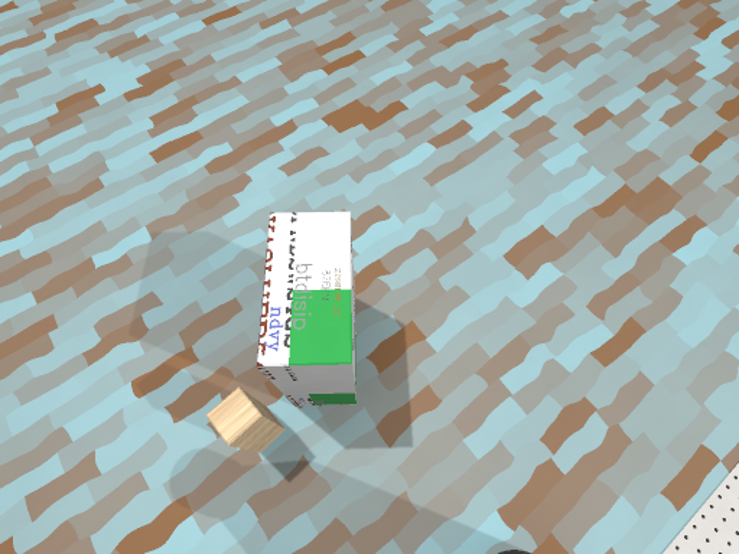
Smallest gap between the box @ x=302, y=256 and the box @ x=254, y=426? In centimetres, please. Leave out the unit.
1.4
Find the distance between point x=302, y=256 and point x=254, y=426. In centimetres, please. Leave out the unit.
9.4
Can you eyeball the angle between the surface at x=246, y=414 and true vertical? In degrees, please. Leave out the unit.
89
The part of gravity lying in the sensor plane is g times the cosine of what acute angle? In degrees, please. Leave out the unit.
65
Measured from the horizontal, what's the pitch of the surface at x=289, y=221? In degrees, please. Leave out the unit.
1
